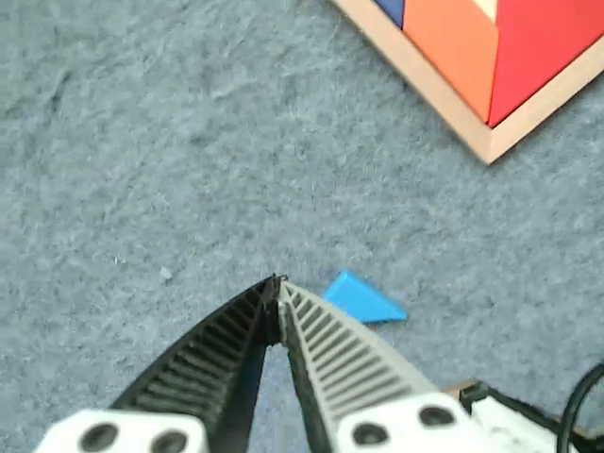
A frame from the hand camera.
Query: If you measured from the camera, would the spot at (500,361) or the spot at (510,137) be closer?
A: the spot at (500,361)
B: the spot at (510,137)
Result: B
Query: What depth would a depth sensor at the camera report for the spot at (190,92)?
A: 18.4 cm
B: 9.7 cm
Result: A
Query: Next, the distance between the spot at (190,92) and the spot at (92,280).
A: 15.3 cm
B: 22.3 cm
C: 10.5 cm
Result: C
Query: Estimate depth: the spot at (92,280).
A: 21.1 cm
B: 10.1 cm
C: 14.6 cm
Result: A
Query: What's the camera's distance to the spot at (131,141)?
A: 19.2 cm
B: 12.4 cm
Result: A
